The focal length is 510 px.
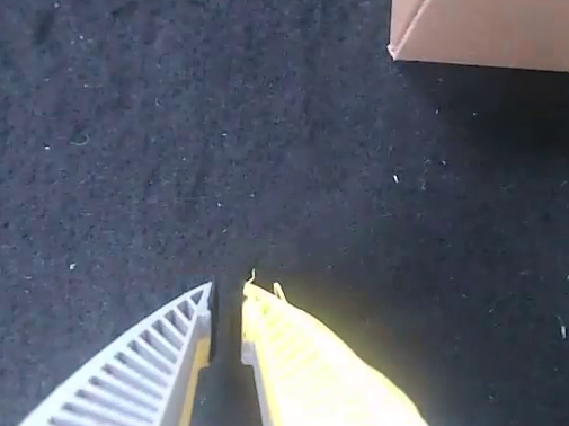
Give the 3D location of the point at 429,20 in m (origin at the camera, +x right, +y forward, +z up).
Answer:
(0.039, 0.138, 0.051)

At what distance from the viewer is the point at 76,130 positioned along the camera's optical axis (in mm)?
165

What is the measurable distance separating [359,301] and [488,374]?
0.147 feet

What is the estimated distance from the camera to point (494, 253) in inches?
6.09

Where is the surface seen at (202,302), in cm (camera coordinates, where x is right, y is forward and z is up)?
(-2.0, 12.1, -2.1)

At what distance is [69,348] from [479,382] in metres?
0.119

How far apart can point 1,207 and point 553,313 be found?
0.569 ft

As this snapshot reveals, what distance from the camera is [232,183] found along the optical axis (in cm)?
15.0

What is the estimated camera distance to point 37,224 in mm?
161

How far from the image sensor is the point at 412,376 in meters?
0.145

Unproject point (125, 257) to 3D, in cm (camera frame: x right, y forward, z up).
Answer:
(-4.7, 14.8, -1.3)

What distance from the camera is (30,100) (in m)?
0.167

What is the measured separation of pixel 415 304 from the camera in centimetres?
15.3

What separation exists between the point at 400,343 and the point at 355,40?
0.095 metres

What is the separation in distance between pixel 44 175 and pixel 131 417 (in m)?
0.104

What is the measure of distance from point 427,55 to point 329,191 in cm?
5.4

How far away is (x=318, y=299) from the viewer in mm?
144

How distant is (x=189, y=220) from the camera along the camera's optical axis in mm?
149
